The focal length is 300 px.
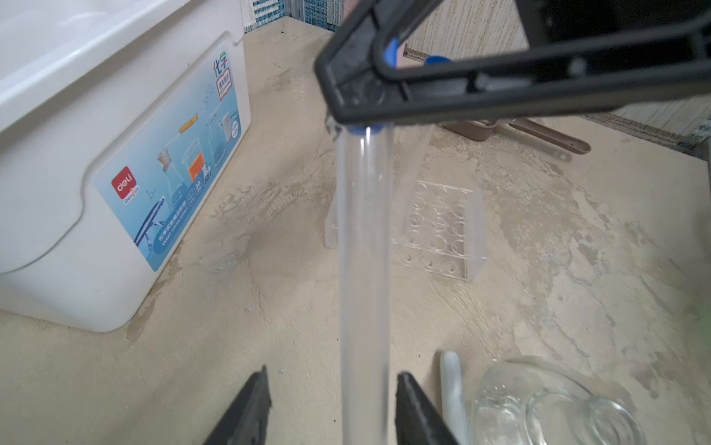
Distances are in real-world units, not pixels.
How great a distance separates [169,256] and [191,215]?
42 mm

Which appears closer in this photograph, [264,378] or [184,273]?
[264,378]

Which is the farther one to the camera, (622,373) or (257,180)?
(257,180)

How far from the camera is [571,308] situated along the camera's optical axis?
0.268 metres

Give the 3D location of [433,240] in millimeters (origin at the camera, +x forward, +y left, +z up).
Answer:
(296, -73, -16)

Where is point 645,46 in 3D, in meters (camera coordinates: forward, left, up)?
(0.052, -0.047, 0.027)

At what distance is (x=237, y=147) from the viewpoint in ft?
1.169

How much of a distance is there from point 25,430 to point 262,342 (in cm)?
15.4

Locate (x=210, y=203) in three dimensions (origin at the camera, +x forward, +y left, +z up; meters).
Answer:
(0.301, 0.151, 0.019)

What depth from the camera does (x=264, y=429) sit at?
88mm

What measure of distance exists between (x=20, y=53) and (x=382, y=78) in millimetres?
405

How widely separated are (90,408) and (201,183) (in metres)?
0.177

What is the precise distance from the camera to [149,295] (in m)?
0.238

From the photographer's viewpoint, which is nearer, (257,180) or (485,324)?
(485,324)

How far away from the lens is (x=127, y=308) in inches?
8.31

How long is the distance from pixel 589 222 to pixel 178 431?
1.313ft

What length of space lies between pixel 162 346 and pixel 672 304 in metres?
0.416

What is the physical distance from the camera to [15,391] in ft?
0.621

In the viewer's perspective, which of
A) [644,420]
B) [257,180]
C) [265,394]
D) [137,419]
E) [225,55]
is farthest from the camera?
[257,180]

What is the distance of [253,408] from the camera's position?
7.6 cm

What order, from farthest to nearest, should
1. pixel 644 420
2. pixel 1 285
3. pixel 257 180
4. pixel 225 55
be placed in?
pixel 257 180, pixel 225 55, pixel 644 420, pixel 1 285

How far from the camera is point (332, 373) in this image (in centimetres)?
21.9

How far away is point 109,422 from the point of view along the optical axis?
0.611ft
